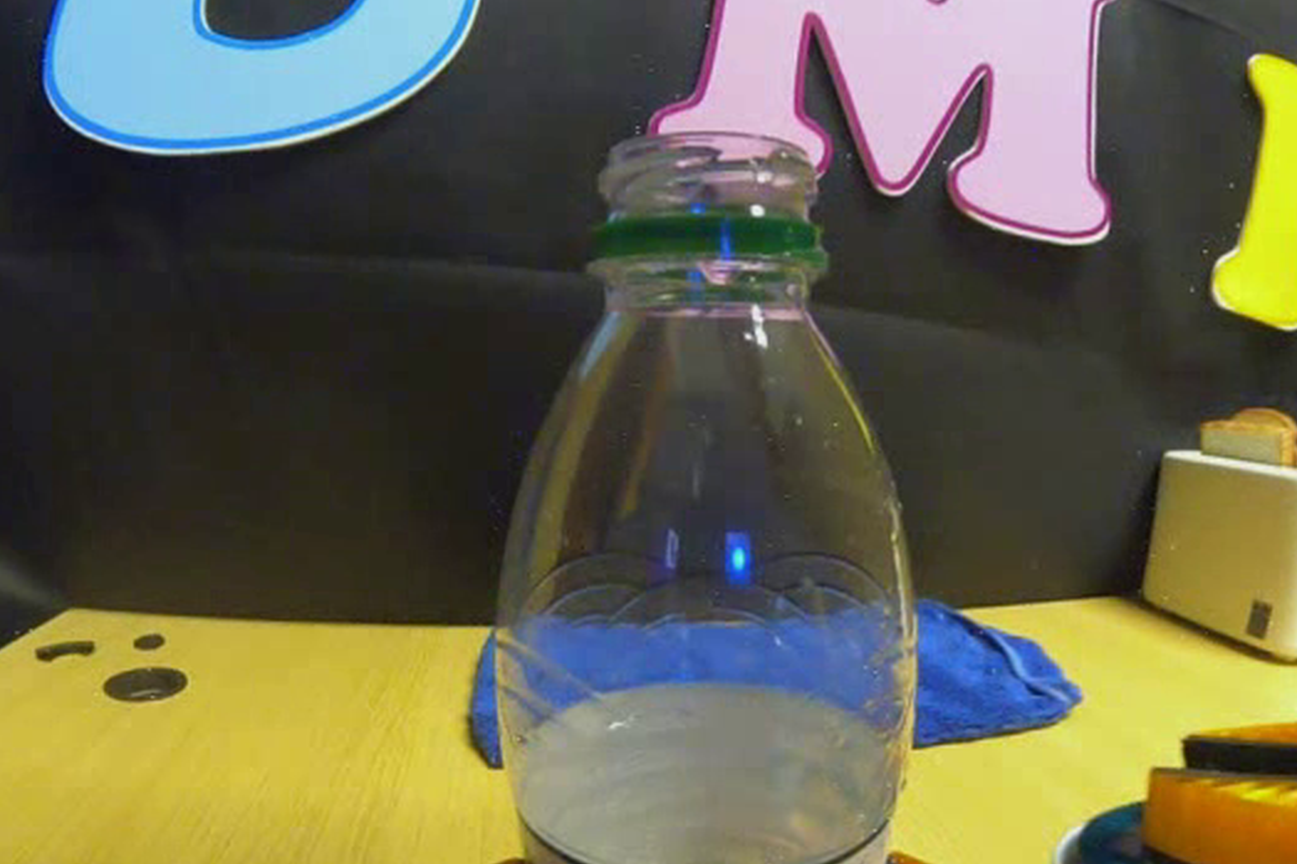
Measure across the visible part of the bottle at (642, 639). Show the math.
Physical size ≈ 5.6 cm
Edge pixels: (496, 639), (912, 639)
Size in the image = 912 − 496 = 416 px
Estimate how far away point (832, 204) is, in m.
0.471
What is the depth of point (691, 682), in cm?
9.6
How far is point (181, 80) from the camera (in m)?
0.325
